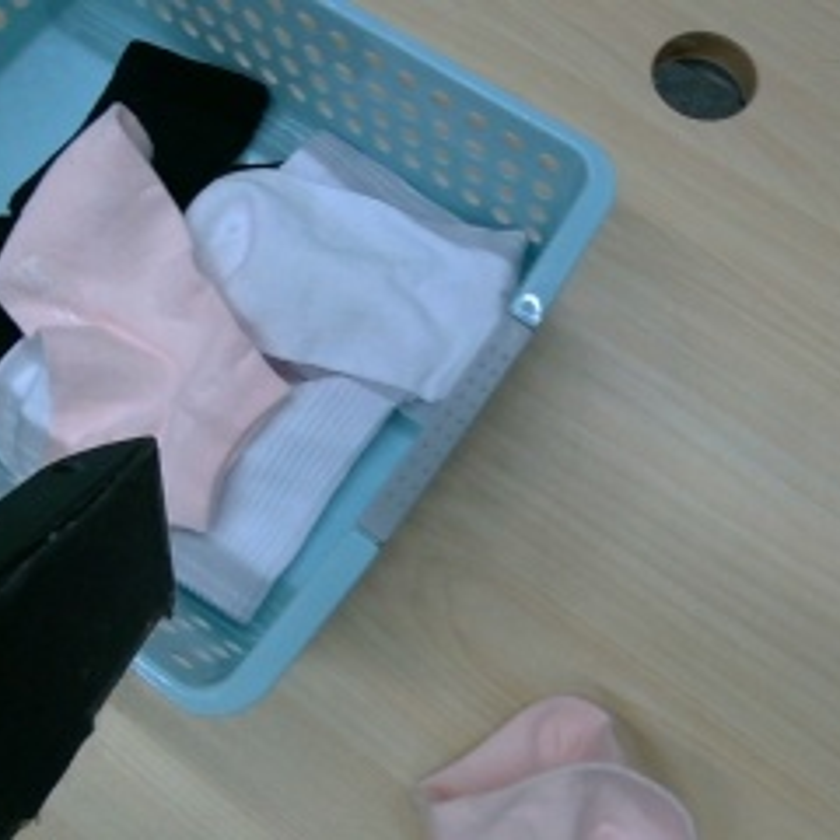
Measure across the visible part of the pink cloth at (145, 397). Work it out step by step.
Physical size ≈ 13.9 cm
Opposite edges: (32, 196), (210, 513)
Apparent size = √((210 − 32)² + (513 − 196)²) = 364 px
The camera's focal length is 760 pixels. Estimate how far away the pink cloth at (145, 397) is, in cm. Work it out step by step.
Depth = focal length × physical size ÷ apparent size = 760 × 13.9 ÷ 364 = 29.0 cm
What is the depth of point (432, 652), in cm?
28.7
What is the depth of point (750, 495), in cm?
30.3
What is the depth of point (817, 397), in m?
0.314
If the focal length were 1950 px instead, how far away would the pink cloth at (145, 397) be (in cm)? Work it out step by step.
Depth = focal length × physical size ÷ apparent size = 1950 × 13.9 ÷ 364 = 74.5 cm
